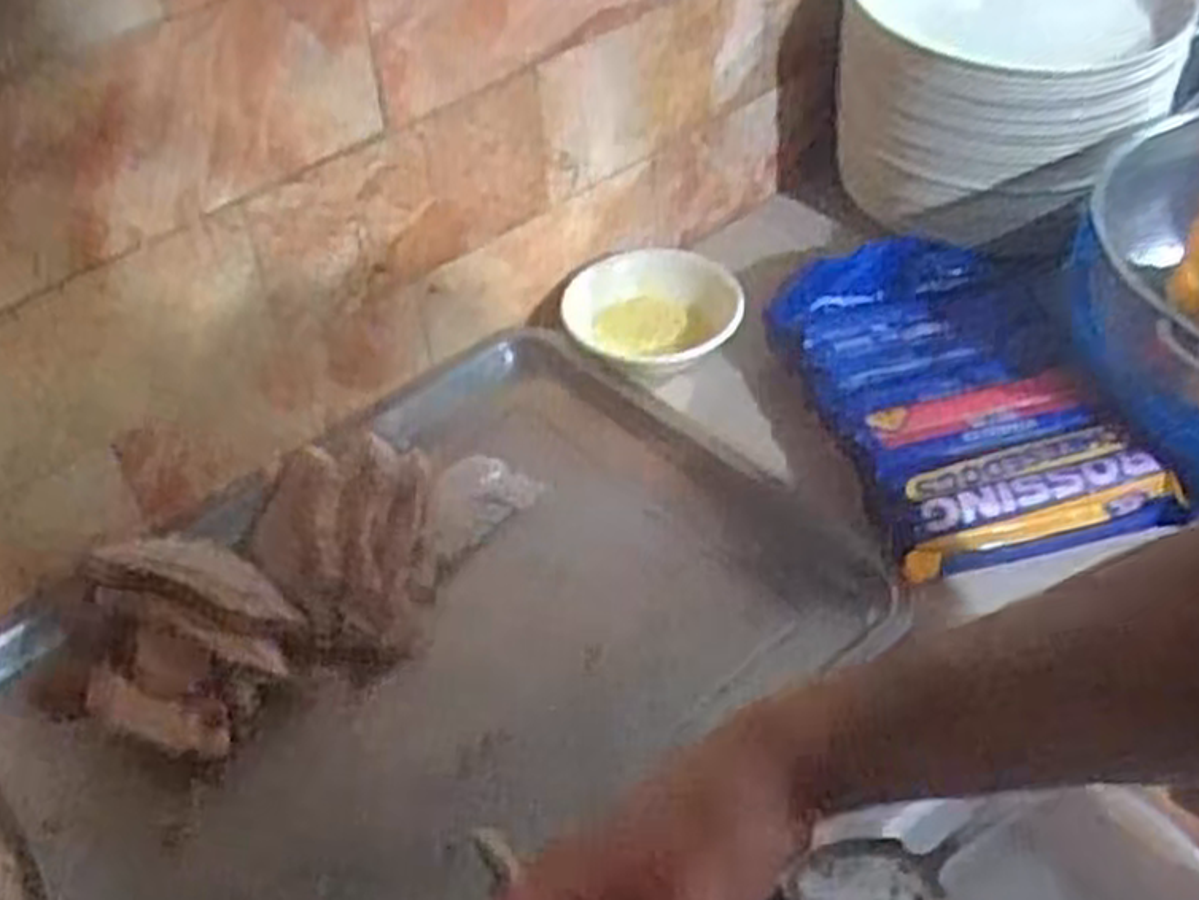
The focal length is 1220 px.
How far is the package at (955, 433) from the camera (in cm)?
73.6
